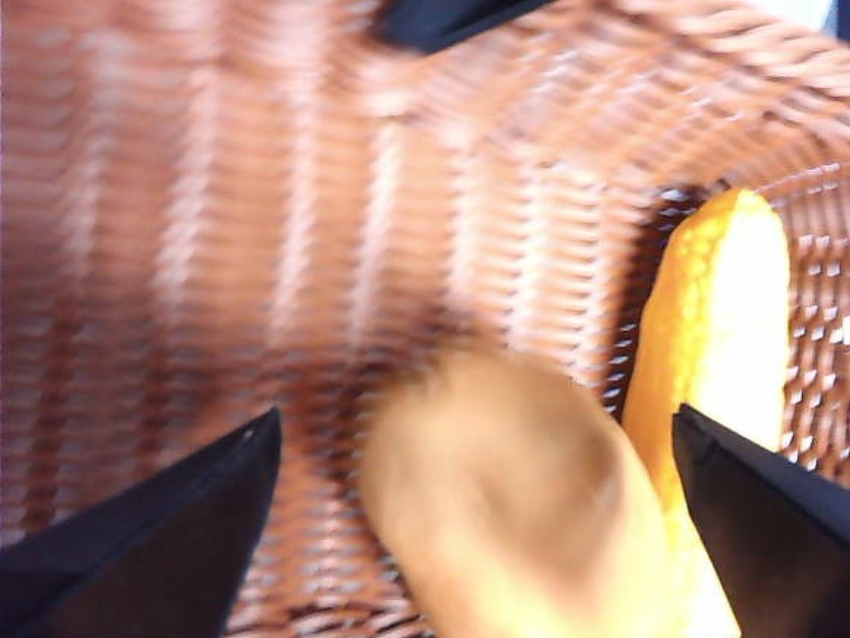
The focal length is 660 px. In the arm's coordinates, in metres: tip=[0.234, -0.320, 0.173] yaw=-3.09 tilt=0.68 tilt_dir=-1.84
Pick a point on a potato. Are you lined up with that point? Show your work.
Potato: pixel (512, 514)
Where the gripper would land if it went straight down: (458, 436)
Gap right in the picture ~ 0.010 m
Gap up in the picture ~ -0.017 m
Picture right, in the arm's axes = (cos(yaw), sin(yaw)) = (cos(-3.09), sin(-3.09)) = (-0.999, -0.052)
Picture up, in the arm's axes = (-sin(yaw), cos(yaw)) = (0.052, -0.999)
Move = gap right * picture right + gap up * picture up = 0.010 * (-0.999, -0.052) + (-0.017) * (0.052, -0.999) = (-0.011, 0.016) m
Goal = tip + move = (0.234, -0.320) + (-0.011, 0.016) = (0.223, -0.304) m
Length of the move = sqrt((-0.011)**2 + 0.016**2) = 0.019 m
Lined up (within 0.02 m)? 0.019 < 0.02, so yes
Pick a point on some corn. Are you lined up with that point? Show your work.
Corn: pixel (717, 368)
Where the gripper would land if it went straight down: (458, 436)
Gap right in the picture ~ 0.079 m
Gap up in the picture ~ 0.022 m
Picture right, in the arm's axes = (cos(yaw), sin(yaw)) = (cos(-3.09), sin(-3.09)) = (-0.999, -0.052)
Picture up, in the arm's axes = (-sin(yaw), cos(yaw)) = (0.052, -0.999)
Move = gap right * picture right + gap up * picture up = 0.079 * (-0.999, -0.052) + 0.022 * (0.052, -0.999) = (-0.078, -0.026) m
Goal = tip + move = (0.234, -0.320) + (-0.078, -0.026) = (0.156, -0.346) m
Length of the move = sqrt((-0.078)**2 + (-0.026)**2) = 0.082 m
Lined up (within 0.02 m)? 0.082 >= 0.02, so no
